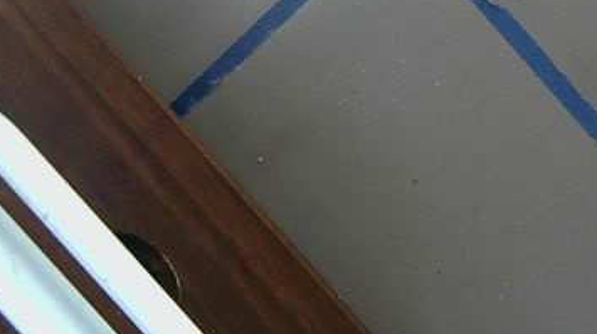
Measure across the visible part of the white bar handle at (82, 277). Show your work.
Real span ~ 3.9 cm
Edge pixels: (22, 333), (120, 244)
Apparent span = sqrt((120 - 22)**2 + (333 - 244)**2) = 132 px
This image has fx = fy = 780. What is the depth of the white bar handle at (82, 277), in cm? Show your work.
Distance = focal length * real span / apparent span = 780 * 3.9 / 132 = 23.0 cm
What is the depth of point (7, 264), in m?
0.250
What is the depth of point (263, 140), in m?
0.398
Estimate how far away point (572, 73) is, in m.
0.360
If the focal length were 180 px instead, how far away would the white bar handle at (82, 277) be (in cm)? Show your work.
Distance = focal length * real span / apparent span = 180 * 3.9 / 132 = 5.3 cm
